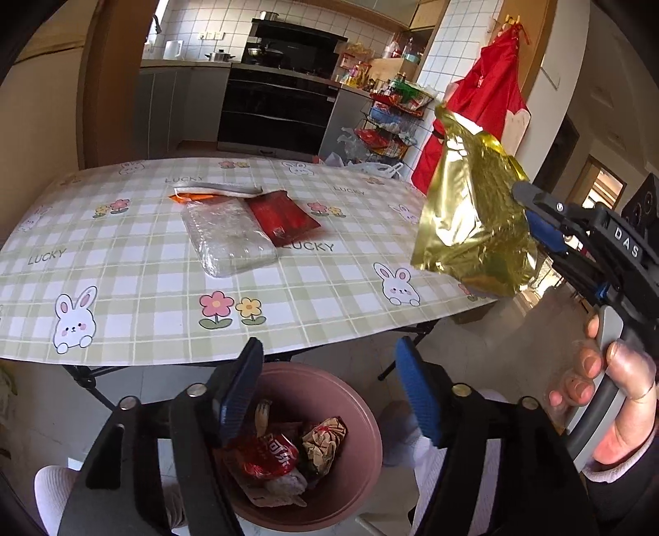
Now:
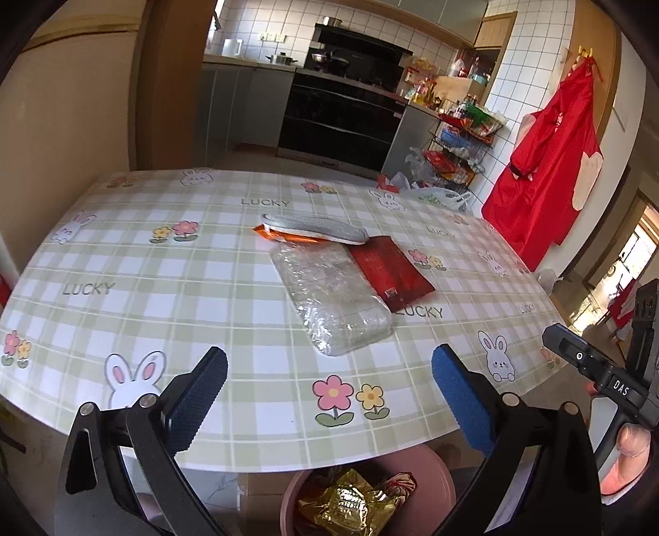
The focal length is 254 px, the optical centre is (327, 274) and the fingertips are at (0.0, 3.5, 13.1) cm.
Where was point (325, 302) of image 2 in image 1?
[216, 239]
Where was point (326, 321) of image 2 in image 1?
[213, 251]
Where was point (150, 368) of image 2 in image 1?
[86, 298]
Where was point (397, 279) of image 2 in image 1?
[284, 220]
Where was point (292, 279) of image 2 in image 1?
[193, 226]
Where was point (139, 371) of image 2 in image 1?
[78, 302]
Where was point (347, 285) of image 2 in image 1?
[238, 227]
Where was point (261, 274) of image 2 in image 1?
[172, 227]
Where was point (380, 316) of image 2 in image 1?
[263, 247]
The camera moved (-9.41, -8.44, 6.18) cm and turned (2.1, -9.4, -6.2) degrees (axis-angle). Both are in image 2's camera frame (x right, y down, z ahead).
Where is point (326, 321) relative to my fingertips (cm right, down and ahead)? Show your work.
Same point in image 1: (213, 251)
Lens distortion: small
Without the rotation = (213, 251) rotated by (-2.1, 9.4, 6.2) degrees = (263, 252)
Disparity in y = 252 - 321 = -69 px
Pixels from centre = 252 - 274 = -22 px
Depth = (focal length * move down - pixels from centre * move ahead) / disparity = (254 * (-8.44) - (-22) * 6.18) / (-69) = (-2143.76 - (-135.96)) / (-69) = -2007.8 / (-69) = 29.1 cm
Right of the camera ≈ -0.2 cm
Down from the camera ≈ 5.5 cm
Offset = (right, down, depth) - fingertips = (-0.2, 5.5, 29.1) - (0.0, 3.5, 13.1) = (-0.2, 2.0, 16.0) cm
Between the fingers? no
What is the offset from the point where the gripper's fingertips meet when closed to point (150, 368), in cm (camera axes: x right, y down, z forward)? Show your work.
Same point in image 1: (86, 298)
Lens distortion: too large to triangulate
Estimated depth ≈ 19.1 cm
Right of the camera ≈ -17.4 cm
Down from the camera ≈ 9.2 cm
Offset = (right, down, depth) - fingertips = (-17.4, 9.2, 19.1) - (0.0, 3.5, 13.1) = (-17.4, 5.7, 6.0) cm
Between the fingers? no
